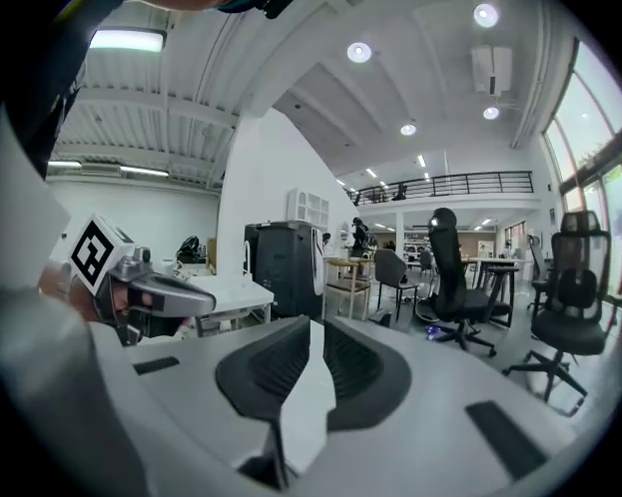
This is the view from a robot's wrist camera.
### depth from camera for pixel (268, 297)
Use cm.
89.7 cm

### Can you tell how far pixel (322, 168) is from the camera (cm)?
359.5 cm

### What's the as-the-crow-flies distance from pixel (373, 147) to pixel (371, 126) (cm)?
92.2 cm

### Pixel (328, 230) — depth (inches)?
143.3 in

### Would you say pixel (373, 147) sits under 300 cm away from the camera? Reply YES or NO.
NO

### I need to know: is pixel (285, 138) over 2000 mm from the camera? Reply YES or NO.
YES

